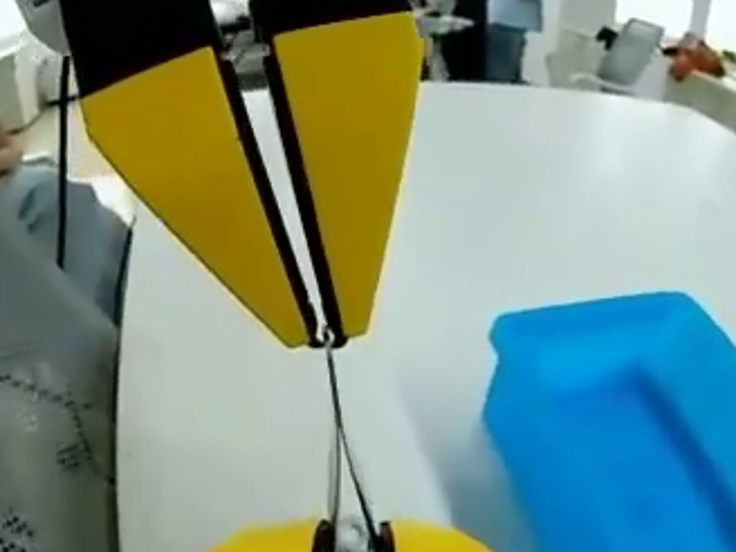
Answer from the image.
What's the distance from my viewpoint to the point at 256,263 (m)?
0.064 m
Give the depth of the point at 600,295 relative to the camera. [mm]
285 mm
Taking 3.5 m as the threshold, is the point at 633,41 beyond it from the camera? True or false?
False
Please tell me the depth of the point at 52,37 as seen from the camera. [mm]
55 mm
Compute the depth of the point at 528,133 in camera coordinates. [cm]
54.7 cm
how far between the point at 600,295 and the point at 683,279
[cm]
9.4 cm
